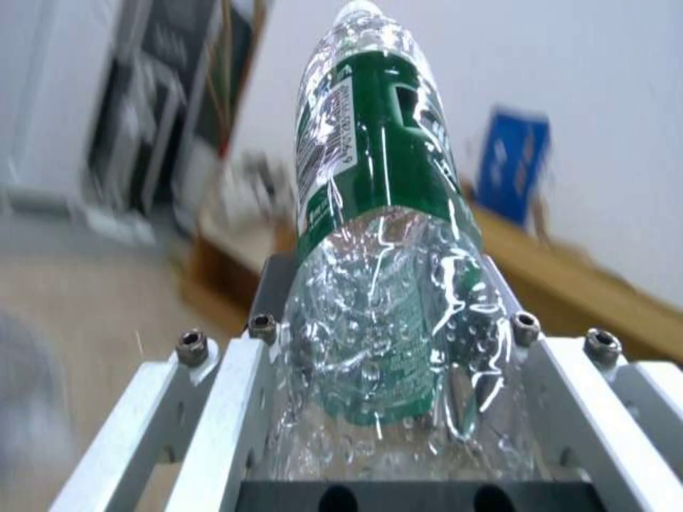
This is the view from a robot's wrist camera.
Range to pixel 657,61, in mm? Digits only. 1415
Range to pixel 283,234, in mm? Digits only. 1434
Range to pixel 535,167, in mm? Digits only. 1201
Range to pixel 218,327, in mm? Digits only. 1473
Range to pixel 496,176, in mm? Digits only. 1273
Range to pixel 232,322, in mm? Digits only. 1475
